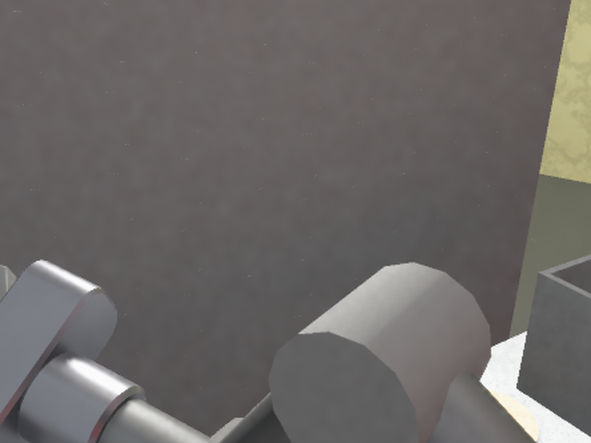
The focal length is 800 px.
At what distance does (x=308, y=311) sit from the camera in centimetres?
91.6

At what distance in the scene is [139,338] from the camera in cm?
77.9

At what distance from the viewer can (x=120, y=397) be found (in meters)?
0.426

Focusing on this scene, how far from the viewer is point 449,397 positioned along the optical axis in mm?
266

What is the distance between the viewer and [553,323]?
687 millimetres

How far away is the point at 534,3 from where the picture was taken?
38.18 inches

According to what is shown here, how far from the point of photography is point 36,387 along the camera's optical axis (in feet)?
1.402

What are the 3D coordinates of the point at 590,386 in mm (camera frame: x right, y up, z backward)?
(243, -137, -668)

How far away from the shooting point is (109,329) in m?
0.493

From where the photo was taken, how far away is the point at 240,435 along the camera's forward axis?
0.351 metres
